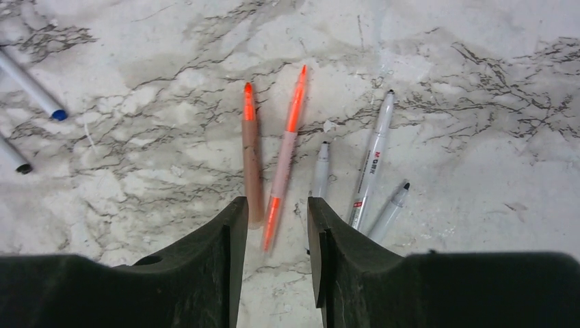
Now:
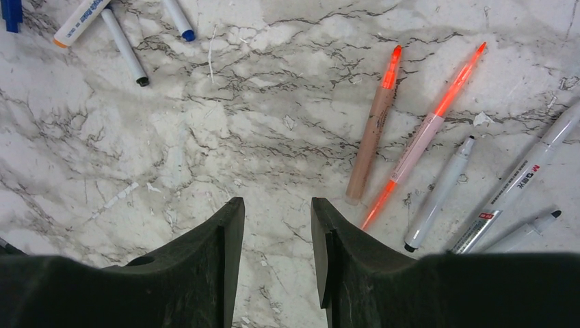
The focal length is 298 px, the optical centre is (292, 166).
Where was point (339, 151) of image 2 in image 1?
[227, 184]
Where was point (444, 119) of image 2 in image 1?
[297, 133]
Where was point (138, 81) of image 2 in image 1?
[19, 170]
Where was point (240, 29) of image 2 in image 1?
[108, 98]
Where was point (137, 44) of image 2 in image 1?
[9, 135]
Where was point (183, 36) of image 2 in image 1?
[54, 117]
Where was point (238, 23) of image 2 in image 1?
[104, 94]
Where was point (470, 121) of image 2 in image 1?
[321, 130]
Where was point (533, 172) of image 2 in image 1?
[376, 158]
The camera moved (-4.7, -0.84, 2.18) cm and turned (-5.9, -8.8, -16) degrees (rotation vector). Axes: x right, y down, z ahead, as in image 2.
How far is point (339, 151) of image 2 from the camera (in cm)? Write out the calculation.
In image 1: (227, 184)
Lens distortion: small
Corrected for the turn = (227, 184) rotated by (5.9, 8.8, 16) degrees = (275, 142)
Parallax in x = 275 - 339 = -64 px
Pixels from centre = 275 - 292 = -17 px
Depth = (focal length × move right - pixels from centre × move ahead) / parallax = (298 × (-4.7) - (-17) × 2.18) / (-64) = (-1400.6 - (-37.06)) / (-64) = -1363.54 / (-64) = 21.3 cm
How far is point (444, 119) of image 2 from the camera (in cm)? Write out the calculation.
In image 1: (297, 133)
Lens distortion: small
Corrected for the turn = (297, 133) rotated by (5.9, 8.8, 16) degrees = (357, 110)
Parallax in x = 357 - 444 = -87 px
Pixels from centre = 357 - 292 = 65 px
Depth = (focal length × move right - pixels from centre × move ahead) / parallax = (298 × (-4.7) - 65 × 2.18) / (-87) = (-1400.6 - 141.7) / (-87) = -1542.3 / (-87) = 17.7 cm
